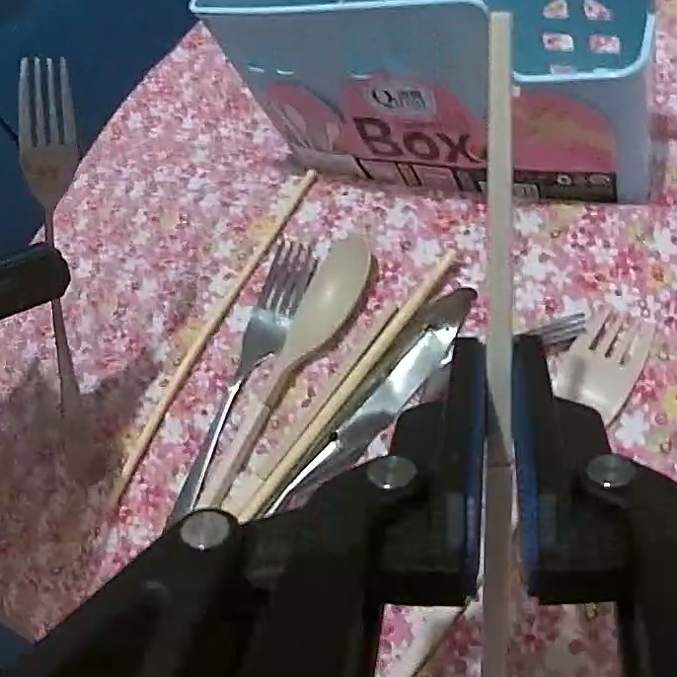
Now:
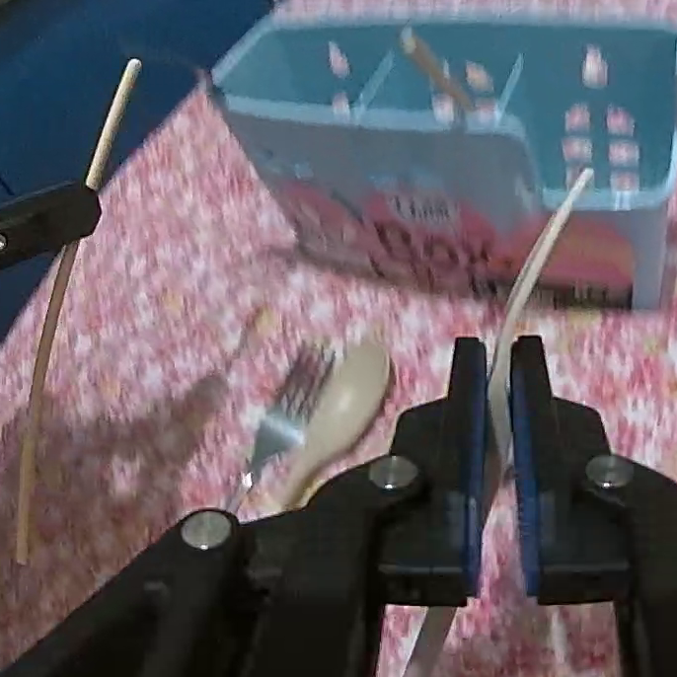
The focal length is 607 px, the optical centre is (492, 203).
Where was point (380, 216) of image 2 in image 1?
[359, 111]
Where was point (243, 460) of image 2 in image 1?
[230, 362]
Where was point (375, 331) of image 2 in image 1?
[360, 228]
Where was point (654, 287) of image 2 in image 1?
[641, 179]
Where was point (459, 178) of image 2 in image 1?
[431, 61]
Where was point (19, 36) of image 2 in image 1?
out of view
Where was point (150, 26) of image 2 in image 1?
out of view
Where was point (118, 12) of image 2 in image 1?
out of view
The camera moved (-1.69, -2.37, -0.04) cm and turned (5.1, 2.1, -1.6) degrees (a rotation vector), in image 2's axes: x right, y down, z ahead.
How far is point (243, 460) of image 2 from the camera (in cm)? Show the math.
Same point in image 1: (230, 362)
Lens distortion: too large to triangulate
Depth by eye ~ 22.8 cm
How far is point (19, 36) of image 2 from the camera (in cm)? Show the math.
Same point in image 1: out of view, so can't triangulate
Depth by eye ~ 45.0 cm
